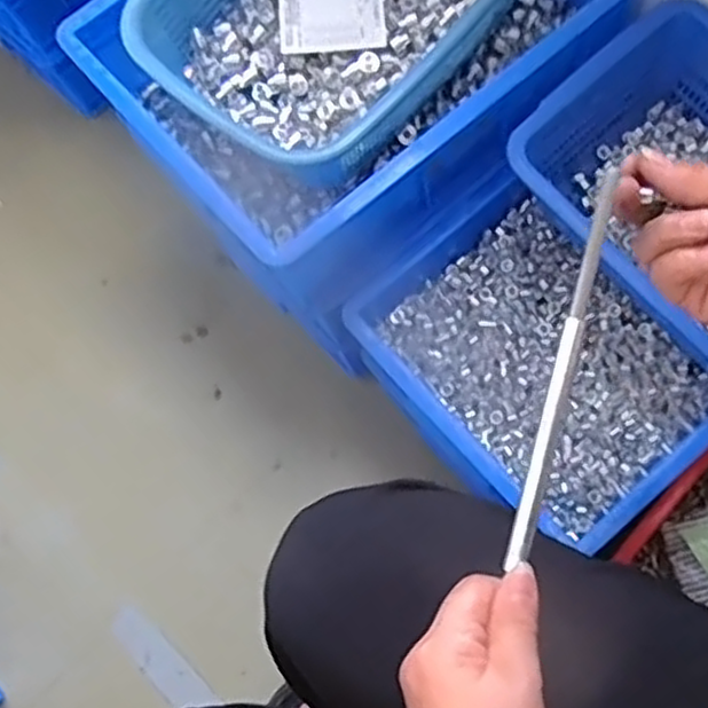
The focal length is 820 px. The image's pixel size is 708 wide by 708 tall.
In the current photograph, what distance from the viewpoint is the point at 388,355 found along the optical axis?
2.384 ft

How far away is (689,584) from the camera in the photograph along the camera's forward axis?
704mm

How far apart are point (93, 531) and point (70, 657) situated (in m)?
0.134

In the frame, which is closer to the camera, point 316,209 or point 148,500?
point 316,209

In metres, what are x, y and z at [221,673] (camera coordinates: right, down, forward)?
(-0.135, 0.332, 0.844)

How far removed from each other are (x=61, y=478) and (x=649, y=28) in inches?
29.72

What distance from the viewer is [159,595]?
0.893 metres

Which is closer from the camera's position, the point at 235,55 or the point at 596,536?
the point at 596,536

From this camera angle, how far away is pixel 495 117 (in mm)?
746

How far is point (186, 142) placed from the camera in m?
0.802

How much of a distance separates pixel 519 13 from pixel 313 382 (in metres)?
0.448

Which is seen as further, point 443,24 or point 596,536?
point 443,24

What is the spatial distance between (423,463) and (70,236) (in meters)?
0.517

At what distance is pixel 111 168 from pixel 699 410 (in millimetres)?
772

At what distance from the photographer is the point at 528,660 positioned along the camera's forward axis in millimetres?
367

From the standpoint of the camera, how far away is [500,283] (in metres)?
0.777

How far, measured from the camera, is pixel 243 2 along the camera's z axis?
0.785 m

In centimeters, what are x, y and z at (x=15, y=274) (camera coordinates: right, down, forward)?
(-39.6, -8.9, 104.7)

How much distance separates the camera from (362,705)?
0.461 metres

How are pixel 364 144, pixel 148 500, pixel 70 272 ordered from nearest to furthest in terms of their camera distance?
pixel 364 144 < pixel 148 500 < pixel 70 272

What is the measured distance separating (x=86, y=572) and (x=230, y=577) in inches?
6.43

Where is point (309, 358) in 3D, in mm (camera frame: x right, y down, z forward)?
(-48, 8, 977)

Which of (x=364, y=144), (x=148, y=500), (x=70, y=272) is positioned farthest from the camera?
(x=70, y=272)
